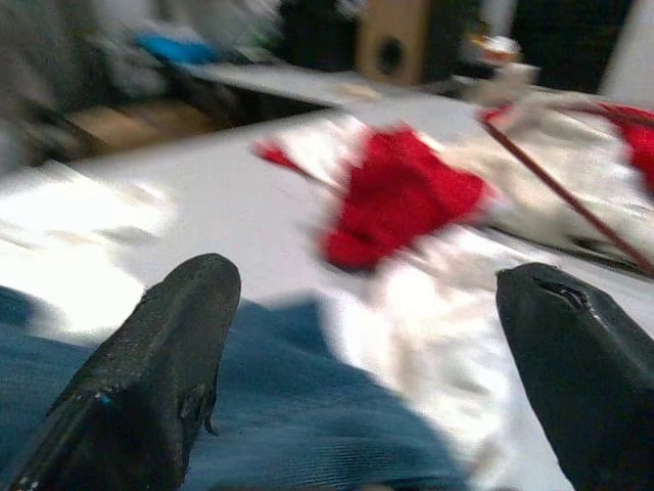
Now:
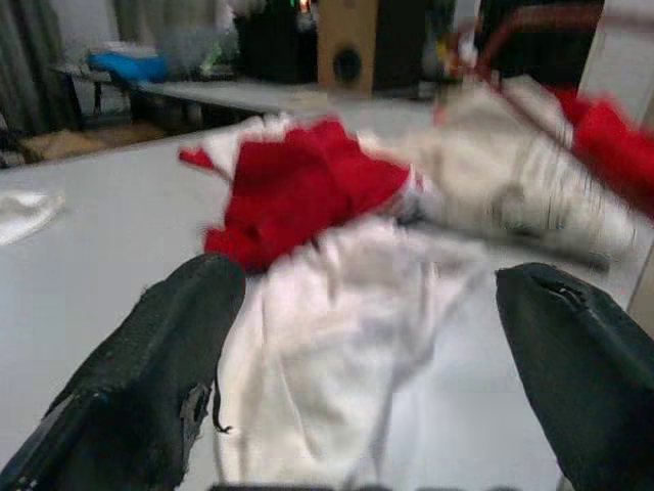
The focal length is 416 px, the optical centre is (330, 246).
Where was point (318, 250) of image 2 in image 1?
[424, 255]
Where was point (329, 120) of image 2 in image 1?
[402, 128]
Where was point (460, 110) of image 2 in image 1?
[514, 119]
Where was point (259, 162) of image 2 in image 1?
[367, 173]
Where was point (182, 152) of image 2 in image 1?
[260, 149]
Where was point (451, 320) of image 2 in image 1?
hidden
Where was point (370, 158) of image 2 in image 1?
[453, 172]
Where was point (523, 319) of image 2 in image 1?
on the gripper
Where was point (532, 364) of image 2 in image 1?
on the gripper
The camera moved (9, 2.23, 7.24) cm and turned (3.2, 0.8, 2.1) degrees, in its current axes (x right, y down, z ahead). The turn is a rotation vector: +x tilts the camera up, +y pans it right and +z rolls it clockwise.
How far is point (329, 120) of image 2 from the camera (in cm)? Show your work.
Match in image 1: (402, 128)
Lens distortion: small
Without the rotation = (402, 128) rotated by (-3.2, -0.8, -2.1) degrees = (391, 151)
Shift in x = 391 - 329 = 62 px
Pixels from centre = 391 - 330 = 61 px
Depth = (focal length · move right - pixels from centre · move ahead) / shift = (416 · 9 - 61 · 7.24) / 62 = (3744 - 441.64) / 62 = 3302.36 / 62 = 53.3 cm
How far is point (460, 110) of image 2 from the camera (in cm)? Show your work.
Match in image 1: (514, 119)
Lens distortion: small
Without the rotation = (514, 119) rotated by (-3.2, -0.8, -2.1) degrees = (500, 138)
Shift in x = 500 - 460 = 40 px
Pixels from centre = 500 - 330 = 170 px
Depth = (focal length · move right - pixels from centre · move ahead) / shift = (416 · 9 - 170 · 7.24) / 40 = (3744 - 1230.8) / 40 = 2513.2 / 40 = 62.8 cm
